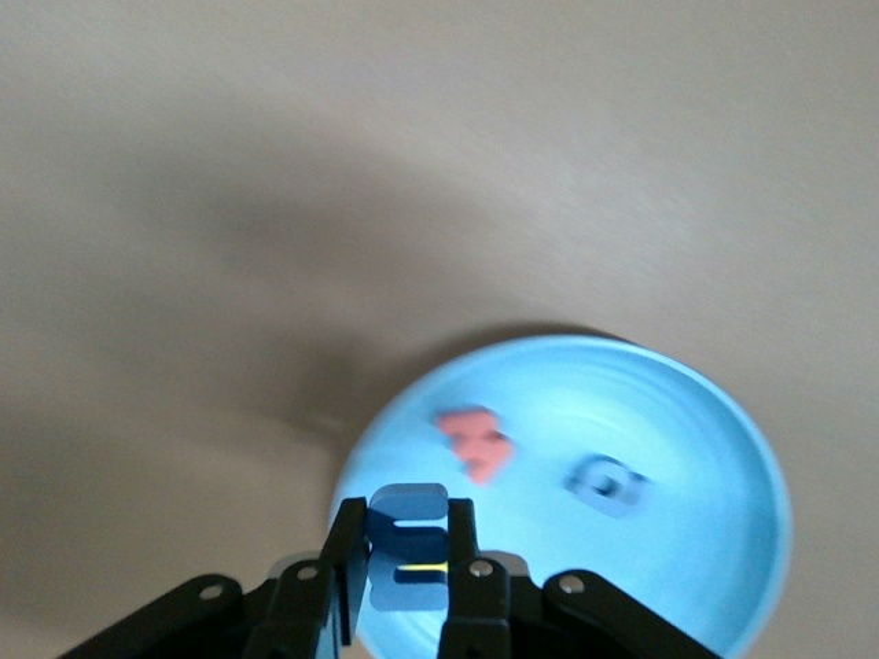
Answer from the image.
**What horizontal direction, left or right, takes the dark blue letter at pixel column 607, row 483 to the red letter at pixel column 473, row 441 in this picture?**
left

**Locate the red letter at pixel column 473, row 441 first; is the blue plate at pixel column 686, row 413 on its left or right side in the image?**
right

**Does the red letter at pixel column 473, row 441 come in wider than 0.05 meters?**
nope

